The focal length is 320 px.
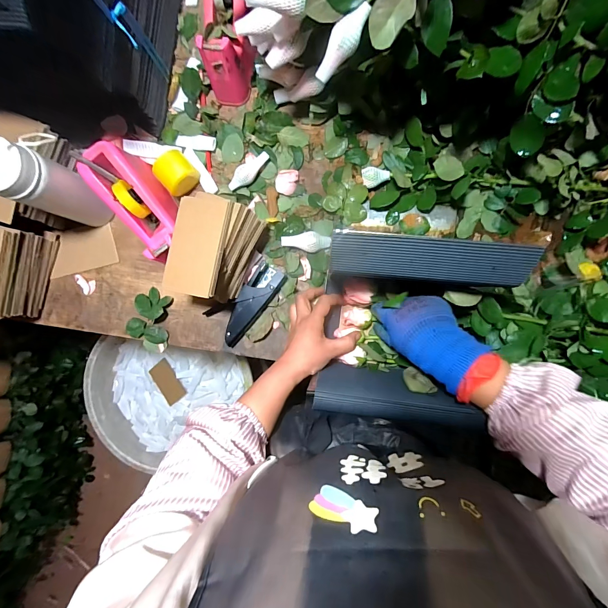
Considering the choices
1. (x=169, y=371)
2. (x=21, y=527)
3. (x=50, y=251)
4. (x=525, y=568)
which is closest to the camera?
(x=525, y=568)

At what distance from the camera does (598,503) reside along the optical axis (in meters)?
0.277

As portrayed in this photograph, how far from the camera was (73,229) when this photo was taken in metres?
0.589

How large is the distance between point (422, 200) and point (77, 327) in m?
0.644

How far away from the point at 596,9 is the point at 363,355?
46.9 centimetres

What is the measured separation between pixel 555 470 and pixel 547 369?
9.5 cm

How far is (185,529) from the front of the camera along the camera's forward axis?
292mm

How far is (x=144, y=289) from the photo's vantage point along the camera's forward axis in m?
0.581

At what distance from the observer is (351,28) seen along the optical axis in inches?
13.51

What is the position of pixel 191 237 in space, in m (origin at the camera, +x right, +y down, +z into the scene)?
(-0.162, -0.096, 0.459)

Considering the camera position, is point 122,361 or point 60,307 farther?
point 122,361

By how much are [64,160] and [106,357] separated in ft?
2.447

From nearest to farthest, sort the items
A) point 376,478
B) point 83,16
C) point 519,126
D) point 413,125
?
1. point 376,478
2. point 83,16
3. point 519,126
4. point 413,125

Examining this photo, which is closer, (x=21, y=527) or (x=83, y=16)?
(x=83, y=16)

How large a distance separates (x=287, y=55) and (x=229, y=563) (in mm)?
527

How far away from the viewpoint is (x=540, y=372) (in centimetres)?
32.7

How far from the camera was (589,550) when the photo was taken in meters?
0.237

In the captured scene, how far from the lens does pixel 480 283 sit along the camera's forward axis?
35.8 centimetres

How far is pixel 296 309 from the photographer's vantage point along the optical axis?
0.513 m

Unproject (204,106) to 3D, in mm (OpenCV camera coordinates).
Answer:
(-173, -343, 555)

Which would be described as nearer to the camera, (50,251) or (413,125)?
(413,125)

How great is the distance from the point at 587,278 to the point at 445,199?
0.258m

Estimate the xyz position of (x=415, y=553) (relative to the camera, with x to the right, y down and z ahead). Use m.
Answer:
(0.069, 0.155, 0.199)
